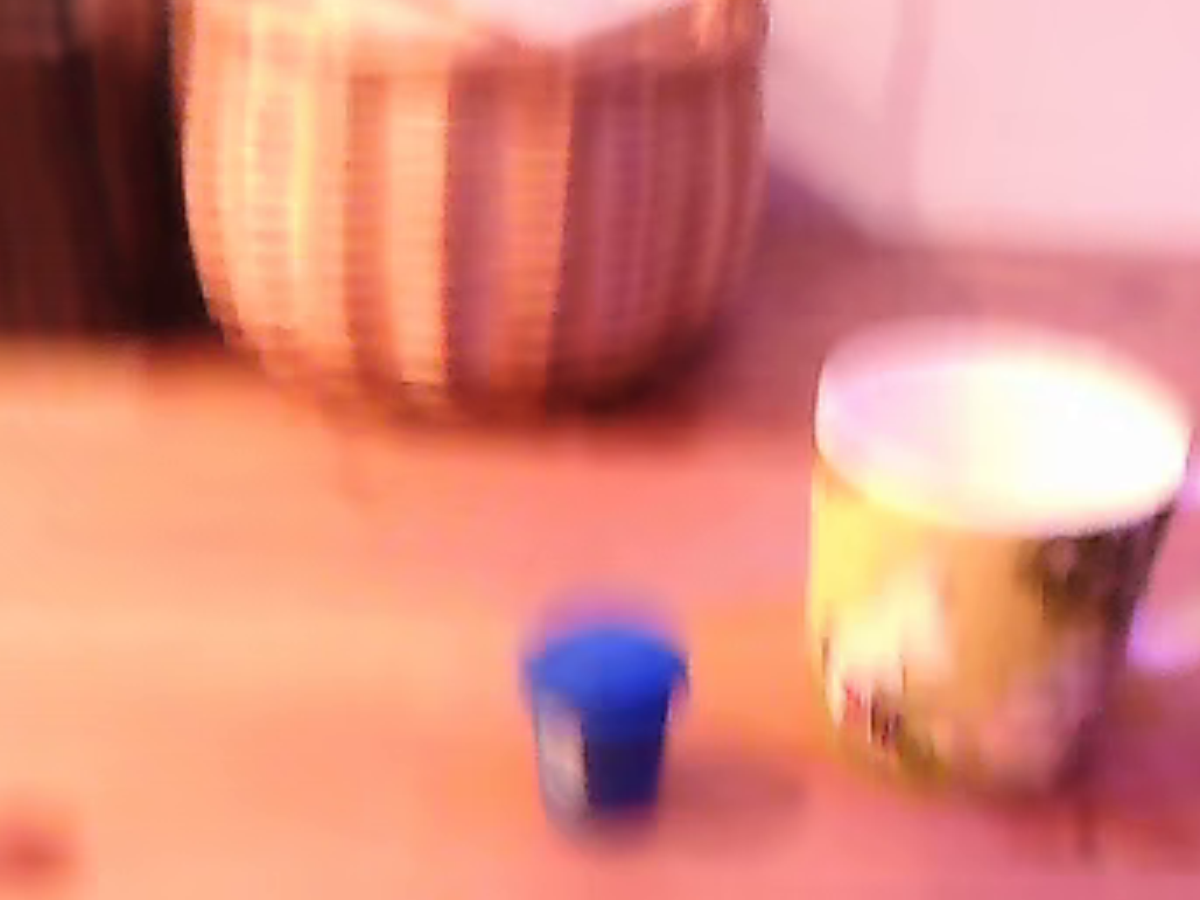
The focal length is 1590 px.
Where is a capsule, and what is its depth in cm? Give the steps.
Pixel: (603, 716)
Edge pixels: (595, 610), (629, 818)
Size in the image = sqrt((629 - 595)^2 + (818 - 610)^2) = 211 px
True size ≈ 4.5 cm
Depth = focal length * true size / size in the image = 1590 * 4.5 / 211 = 33.9 cm
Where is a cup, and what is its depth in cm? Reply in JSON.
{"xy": [995, 555], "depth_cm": 31.9}
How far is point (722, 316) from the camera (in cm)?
58.7
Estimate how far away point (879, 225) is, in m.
0.69
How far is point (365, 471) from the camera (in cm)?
46.6
